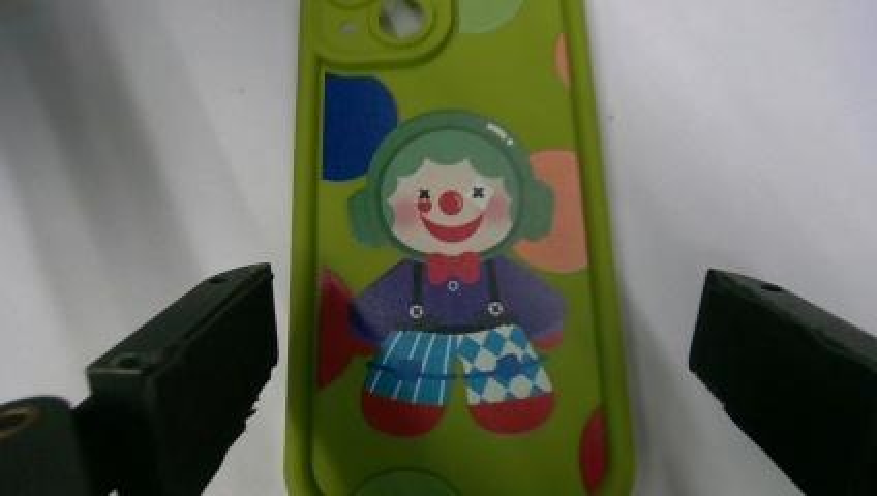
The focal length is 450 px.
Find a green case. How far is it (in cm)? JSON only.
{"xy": [458, 383], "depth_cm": 9.8}
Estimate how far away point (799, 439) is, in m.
0.066
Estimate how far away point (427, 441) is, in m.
0.096
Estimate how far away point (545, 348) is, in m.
0.099
